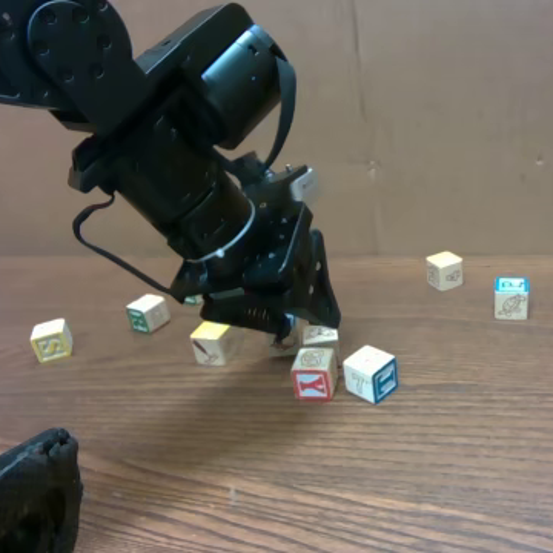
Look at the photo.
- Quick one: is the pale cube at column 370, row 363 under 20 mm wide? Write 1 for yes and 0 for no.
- 0
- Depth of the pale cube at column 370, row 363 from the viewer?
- 390 mm.
